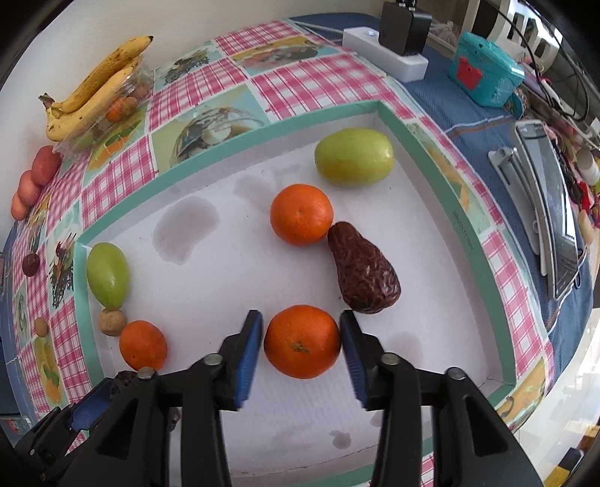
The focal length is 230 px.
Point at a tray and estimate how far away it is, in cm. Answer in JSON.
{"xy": [468, 239], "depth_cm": 11.6}
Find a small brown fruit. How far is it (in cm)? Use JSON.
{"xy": [112, 321], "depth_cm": 12.6}
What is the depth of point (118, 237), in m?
0.163
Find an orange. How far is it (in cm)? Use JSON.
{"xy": [302, 341], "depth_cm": 10.1}
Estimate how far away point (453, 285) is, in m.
0.130
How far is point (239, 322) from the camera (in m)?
0.137
